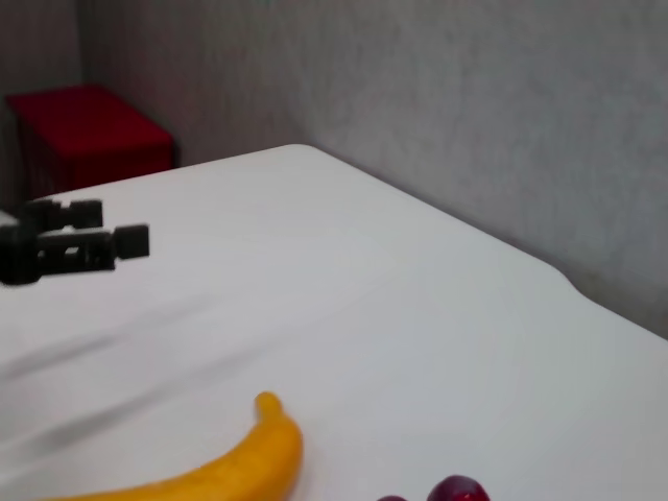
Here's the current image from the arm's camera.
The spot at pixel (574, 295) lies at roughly 0.574 m from the camera.
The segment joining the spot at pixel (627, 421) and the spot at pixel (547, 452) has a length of 0.075 m.
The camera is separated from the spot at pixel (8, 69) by 1.384 m.
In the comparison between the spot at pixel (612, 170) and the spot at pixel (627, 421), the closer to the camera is the spot at pixel (627, 421).
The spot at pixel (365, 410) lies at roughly 0.420 m from the camera.
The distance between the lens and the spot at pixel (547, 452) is 0.405 m.
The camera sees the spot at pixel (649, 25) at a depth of 0.498 m.
